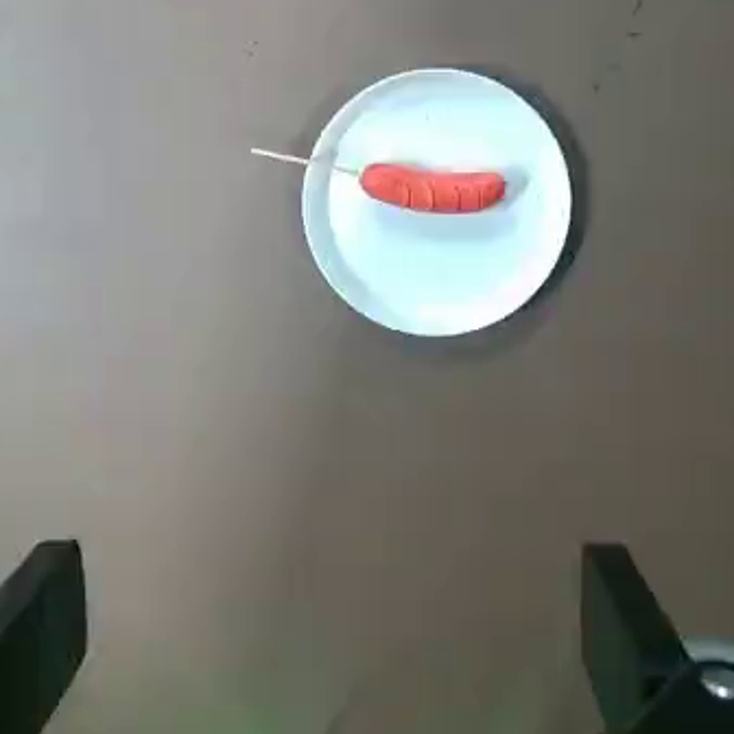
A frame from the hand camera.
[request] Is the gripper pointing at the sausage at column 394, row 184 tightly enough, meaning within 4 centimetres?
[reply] no
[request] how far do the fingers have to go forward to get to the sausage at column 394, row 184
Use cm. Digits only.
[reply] 42.1
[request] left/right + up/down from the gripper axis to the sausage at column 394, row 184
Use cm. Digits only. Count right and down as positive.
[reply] 1.3, -5.3
